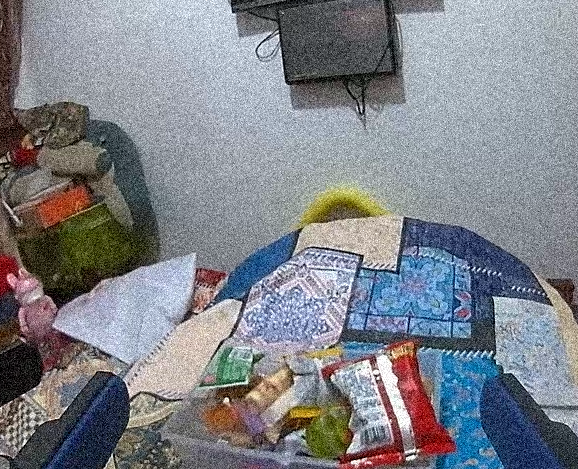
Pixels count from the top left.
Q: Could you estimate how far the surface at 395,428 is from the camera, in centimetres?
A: 29.3 centimetres
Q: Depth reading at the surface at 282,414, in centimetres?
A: 35.8 centimetres
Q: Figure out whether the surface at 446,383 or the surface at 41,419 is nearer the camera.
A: the surface at 446,383
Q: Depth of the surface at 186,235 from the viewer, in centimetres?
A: 189.9 centimetres
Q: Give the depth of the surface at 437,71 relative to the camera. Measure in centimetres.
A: 129.9 centimetres
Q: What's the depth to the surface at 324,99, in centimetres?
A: 147.7 centimetres
